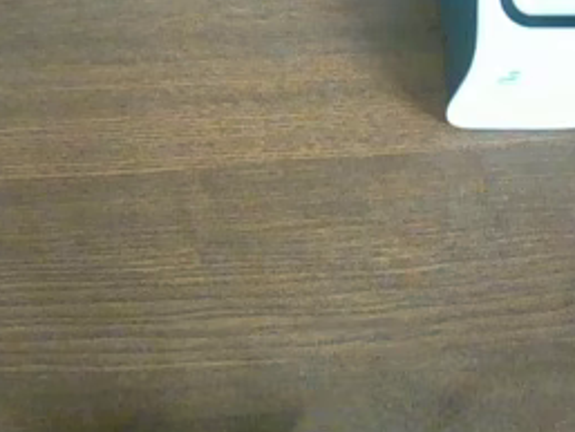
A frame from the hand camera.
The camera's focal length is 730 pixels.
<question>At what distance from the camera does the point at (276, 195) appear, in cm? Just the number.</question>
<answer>39.6</answer>
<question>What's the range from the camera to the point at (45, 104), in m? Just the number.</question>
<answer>0.387</answer>
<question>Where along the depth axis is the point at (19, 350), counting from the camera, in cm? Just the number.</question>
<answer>34.3</answer>
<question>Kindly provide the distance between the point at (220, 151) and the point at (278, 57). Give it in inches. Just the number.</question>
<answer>2.7</answer>
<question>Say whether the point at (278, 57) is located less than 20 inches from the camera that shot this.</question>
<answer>Yes.</answer>
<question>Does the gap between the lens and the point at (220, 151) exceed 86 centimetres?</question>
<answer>No.</answer>
